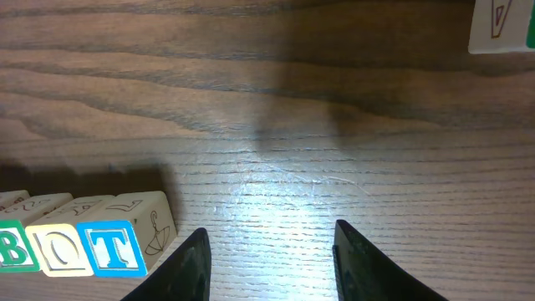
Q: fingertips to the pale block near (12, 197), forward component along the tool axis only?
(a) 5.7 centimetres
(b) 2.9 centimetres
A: (a)
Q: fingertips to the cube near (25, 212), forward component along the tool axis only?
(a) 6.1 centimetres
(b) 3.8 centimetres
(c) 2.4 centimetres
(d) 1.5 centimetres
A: (b)
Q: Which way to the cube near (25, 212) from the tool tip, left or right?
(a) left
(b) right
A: (a)
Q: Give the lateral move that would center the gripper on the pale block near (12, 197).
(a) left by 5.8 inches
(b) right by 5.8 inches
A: (a)
